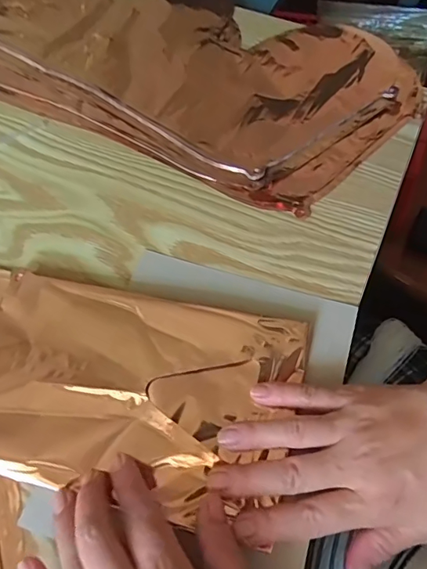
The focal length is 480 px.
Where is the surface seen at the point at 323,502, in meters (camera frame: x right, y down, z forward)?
(0.061, 0.120, 0.265)

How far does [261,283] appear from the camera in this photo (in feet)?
1.148

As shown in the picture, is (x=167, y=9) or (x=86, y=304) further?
(x=167, y=9)

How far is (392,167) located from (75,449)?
0.321m

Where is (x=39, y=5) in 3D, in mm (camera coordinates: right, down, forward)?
(-179, -290, 490)

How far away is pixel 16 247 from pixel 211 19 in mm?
311

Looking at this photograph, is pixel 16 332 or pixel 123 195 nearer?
pixel 16 332

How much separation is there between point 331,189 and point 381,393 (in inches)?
6.91

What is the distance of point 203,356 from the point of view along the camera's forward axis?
1.053 feet

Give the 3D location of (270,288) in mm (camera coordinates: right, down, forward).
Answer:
(42, 3, 347)

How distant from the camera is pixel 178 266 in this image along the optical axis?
36.1 cm

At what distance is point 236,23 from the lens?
0.484 meters

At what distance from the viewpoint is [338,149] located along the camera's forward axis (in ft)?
1.318

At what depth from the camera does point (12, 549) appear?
0.935 ft

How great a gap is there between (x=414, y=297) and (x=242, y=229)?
1.512 feet

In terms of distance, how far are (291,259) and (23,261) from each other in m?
0.203

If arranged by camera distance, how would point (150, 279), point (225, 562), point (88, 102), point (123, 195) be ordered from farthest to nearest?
point (88, 102) → point (123, 195) → point (150, 279) → point (225, 562)

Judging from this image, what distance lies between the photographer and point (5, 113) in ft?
1.450

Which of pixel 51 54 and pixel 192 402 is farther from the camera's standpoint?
pixel 51 54

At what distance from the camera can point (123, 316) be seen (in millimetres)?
335

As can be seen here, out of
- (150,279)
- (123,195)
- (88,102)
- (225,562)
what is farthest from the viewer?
(88,102)

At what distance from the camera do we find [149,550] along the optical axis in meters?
0.244

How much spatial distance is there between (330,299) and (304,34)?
29.5cm
